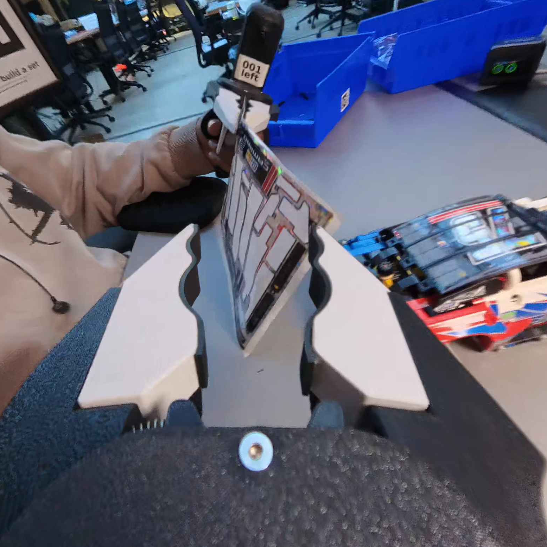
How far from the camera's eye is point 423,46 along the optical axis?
50.2cm

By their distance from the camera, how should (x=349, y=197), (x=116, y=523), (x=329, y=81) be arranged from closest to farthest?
(x=116, y=523) → (x=349, y=197) → (x=329, y=81)

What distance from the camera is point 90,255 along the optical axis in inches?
13.44

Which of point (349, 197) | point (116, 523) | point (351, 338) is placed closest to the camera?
point (116, 523)

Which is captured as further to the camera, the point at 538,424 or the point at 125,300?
the point at 538,424

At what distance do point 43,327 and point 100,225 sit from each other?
26.8 cm

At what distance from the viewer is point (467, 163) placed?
0.384 metres

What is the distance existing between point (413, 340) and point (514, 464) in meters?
0.028

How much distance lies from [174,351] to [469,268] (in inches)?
8.25

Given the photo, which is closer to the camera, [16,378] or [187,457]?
[187,457]

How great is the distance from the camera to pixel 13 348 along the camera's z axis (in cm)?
23.0

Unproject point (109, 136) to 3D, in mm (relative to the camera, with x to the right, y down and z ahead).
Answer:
(-1815, -1527, 2917)

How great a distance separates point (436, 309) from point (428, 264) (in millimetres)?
35

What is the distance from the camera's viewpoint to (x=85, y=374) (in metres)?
0.066

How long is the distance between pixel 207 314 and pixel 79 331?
231mm

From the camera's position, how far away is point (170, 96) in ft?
11.447

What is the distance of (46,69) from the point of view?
0.577 metres

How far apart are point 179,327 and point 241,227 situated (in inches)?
5.98

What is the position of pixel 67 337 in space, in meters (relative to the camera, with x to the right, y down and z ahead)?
(-0.055, 0.017, 0.073)

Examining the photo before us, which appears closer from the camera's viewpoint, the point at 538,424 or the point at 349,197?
the point at 538,424

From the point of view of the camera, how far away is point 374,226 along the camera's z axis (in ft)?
1.122

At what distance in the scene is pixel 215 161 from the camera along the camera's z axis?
364 mm

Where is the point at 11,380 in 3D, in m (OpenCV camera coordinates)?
(-0.211, 0.085, 0.222)
